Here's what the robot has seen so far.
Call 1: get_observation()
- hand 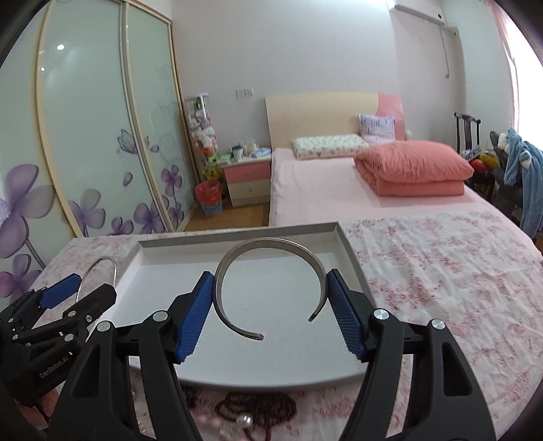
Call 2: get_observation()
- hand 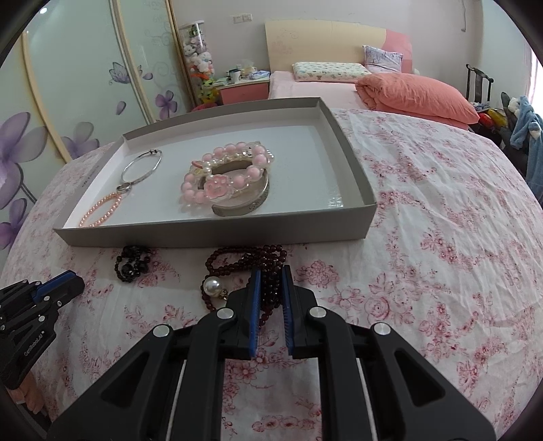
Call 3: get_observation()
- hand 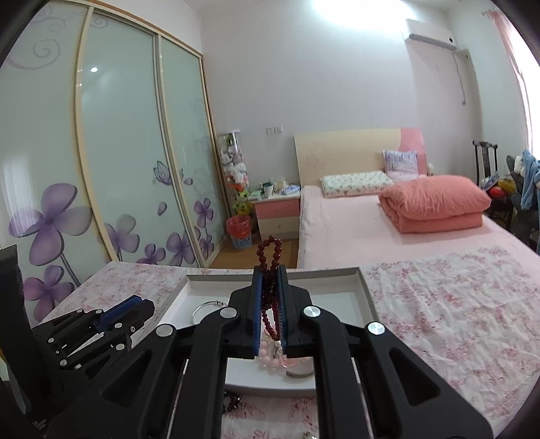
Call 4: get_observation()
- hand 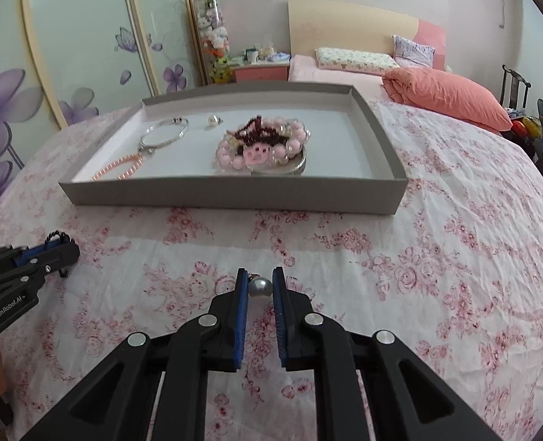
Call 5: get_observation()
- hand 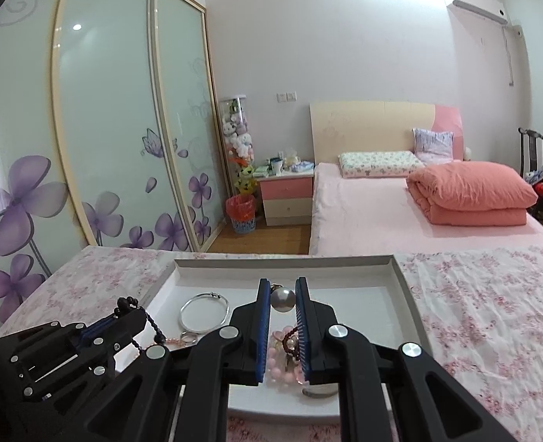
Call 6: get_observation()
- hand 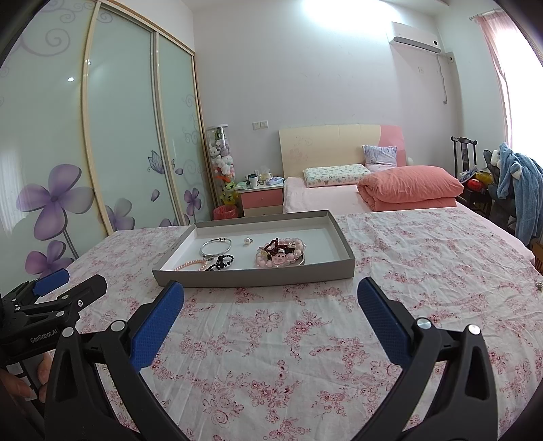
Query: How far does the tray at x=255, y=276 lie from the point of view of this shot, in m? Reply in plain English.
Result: About 0.29 meters from the camera.
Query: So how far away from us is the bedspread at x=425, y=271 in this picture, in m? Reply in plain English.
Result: I'd say 0.26 meters.
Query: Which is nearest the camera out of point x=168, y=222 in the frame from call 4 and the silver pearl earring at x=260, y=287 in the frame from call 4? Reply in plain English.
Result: The silver pearl earring at x=260, y=287 in the frame from call 4 is closer to the camera.
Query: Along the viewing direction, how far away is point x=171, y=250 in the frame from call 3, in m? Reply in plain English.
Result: About 1.42 meters from the camera.
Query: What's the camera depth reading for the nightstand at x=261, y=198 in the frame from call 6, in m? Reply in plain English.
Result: It's 2.13 meters away.
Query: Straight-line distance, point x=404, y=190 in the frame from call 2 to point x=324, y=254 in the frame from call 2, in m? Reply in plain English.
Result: That's roughly 0.10 meters.
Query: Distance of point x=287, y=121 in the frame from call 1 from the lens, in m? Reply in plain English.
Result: Roughly 1.89 meters.
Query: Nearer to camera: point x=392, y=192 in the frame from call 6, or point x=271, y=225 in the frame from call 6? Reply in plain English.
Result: Point x=271, y=225 in the frame from call 6 is closer to the camera.
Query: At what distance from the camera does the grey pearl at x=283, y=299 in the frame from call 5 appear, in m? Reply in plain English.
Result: Roughly 0.12 meters.
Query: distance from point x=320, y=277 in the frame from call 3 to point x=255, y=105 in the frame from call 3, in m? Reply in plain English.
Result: It comes to 2.14 meters.
